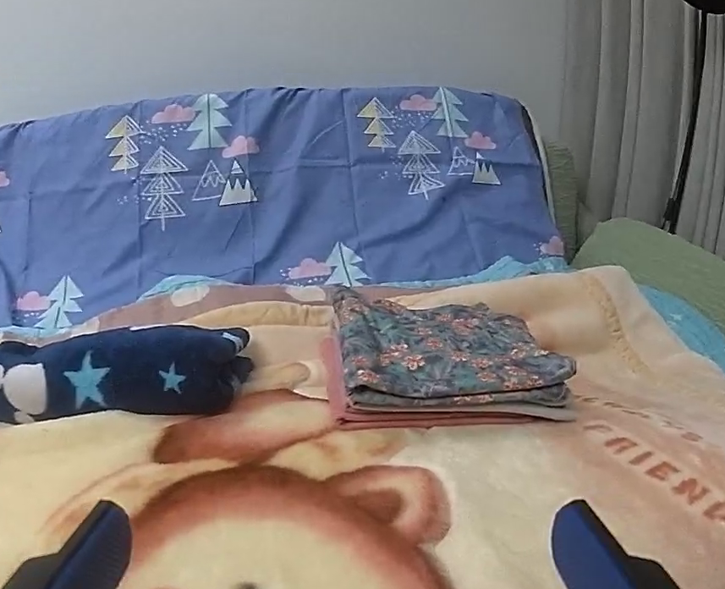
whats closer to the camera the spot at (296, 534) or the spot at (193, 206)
spot at (296, 534)
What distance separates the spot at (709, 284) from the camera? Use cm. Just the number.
91.5
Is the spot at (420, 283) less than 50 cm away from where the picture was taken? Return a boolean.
false
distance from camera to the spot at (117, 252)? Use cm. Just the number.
102.1
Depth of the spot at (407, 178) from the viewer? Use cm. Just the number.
121.9
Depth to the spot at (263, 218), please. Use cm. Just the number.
111.6
